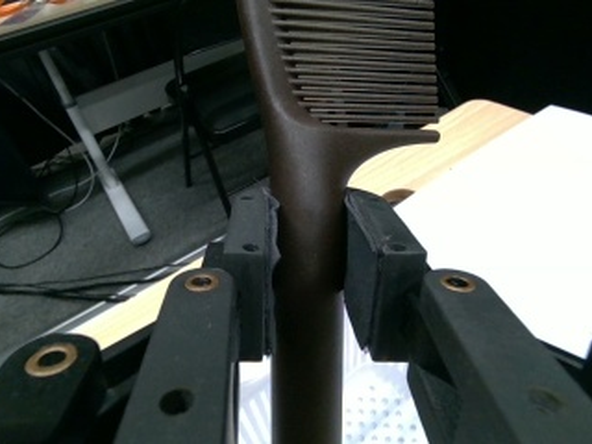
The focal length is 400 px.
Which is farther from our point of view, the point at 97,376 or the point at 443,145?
the point at 443,145

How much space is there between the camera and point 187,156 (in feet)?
4.603

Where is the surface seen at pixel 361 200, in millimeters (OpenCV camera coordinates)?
(16, -5, 102)

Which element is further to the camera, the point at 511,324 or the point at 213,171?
the point at 213,171

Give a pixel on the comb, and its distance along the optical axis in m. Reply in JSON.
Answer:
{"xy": [322, 185], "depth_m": 0.098}

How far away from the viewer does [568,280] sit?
0.329m

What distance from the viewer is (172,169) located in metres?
1.648

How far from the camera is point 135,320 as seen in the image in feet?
1.213

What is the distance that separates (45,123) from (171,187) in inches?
20.31

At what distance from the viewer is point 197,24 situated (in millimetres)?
1178

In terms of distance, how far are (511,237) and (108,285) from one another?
1182 millimetres

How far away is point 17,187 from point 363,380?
1505mm

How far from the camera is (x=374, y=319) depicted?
8.2 cm

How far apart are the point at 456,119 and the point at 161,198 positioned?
121.1 cm

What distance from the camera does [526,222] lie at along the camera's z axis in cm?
37.7

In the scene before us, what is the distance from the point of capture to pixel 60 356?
6.0 centimetres

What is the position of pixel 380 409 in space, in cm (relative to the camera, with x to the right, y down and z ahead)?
(5.5, 12.3, 26.5)

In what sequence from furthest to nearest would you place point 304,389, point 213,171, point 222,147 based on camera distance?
point 222,147 → point 213,171 → point 304,389
